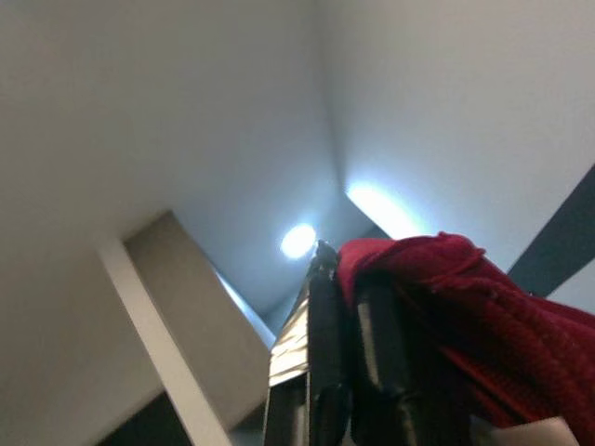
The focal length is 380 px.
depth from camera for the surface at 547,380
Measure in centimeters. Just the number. 6.5
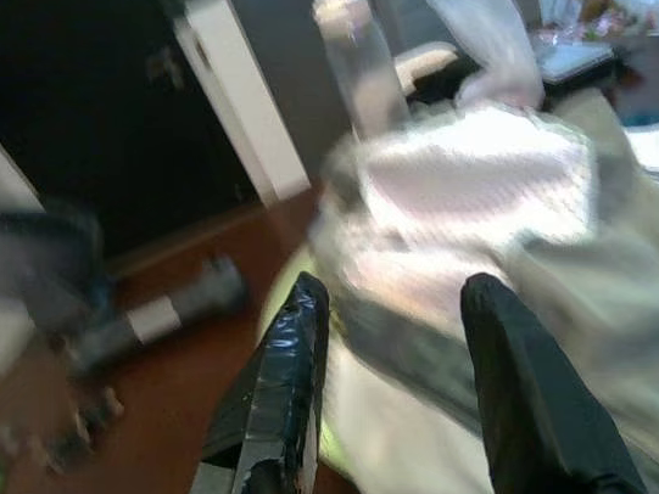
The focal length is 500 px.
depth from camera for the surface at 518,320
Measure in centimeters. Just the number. 8.4
